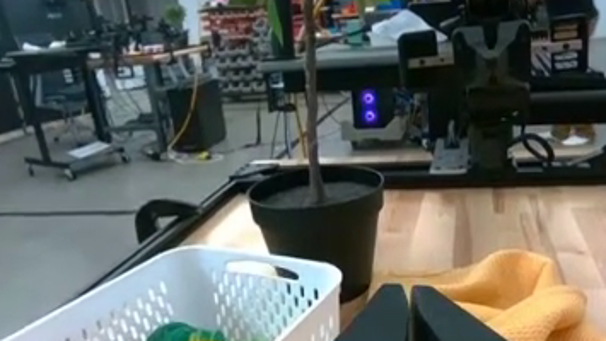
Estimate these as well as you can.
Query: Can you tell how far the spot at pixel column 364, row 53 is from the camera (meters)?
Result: ~1.248 meters
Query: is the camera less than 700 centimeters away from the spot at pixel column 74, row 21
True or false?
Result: True
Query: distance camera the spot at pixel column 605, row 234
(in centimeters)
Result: ~55.7 centimeters
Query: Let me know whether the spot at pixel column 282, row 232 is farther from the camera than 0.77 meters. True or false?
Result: False
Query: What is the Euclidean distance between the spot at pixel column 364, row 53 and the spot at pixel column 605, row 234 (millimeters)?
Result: ~786 millimeters
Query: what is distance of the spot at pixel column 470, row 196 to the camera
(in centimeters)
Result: ~70.9 centimeters
